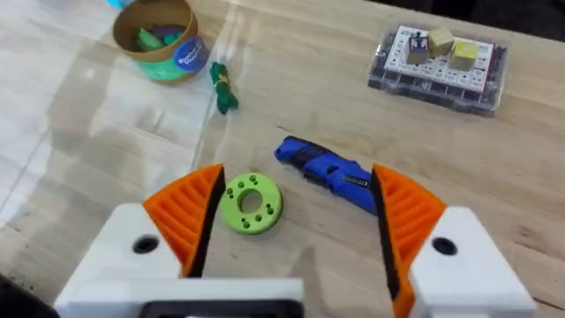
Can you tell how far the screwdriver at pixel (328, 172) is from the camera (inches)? The depth is 17.2 inches.
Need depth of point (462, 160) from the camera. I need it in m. Somewhere near 0.457 metres.
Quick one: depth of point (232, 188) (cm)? It's roughly 46.8 centimetres from the lens.
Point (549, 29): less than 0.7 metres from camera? No
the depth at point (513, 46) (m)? Depth: 0.519 metres.
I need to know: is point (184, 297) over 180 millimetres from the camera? No
